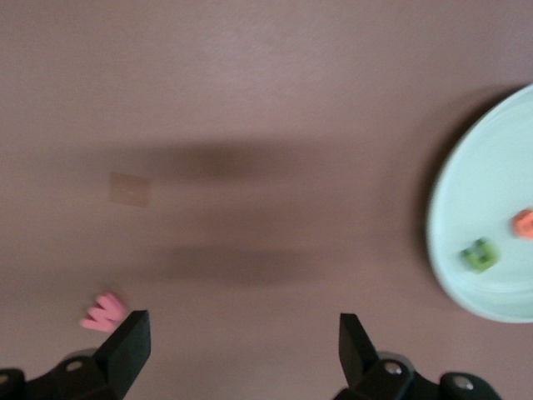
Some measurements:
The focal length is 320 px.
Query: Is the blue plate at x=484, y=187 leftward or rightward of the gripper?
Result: right
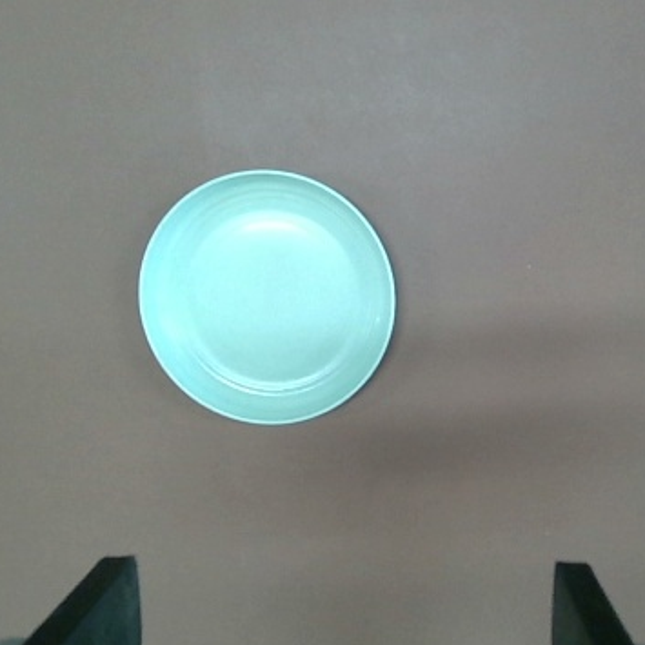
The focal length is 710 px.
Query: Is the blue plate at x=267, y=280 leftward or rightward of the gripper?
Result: left
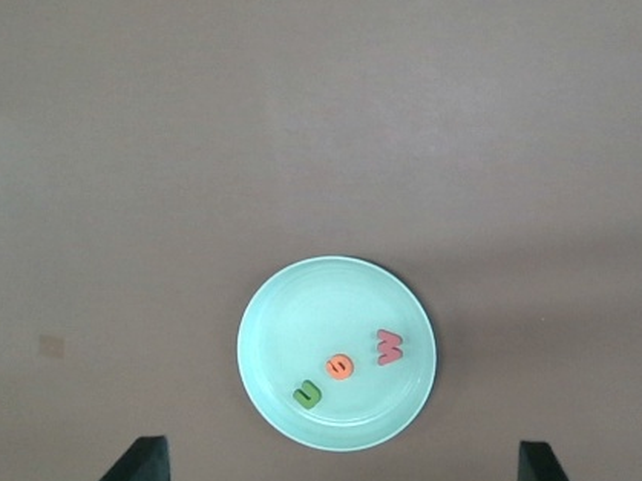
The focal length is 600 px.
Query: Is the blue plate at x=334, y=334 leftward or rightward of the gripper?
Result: left
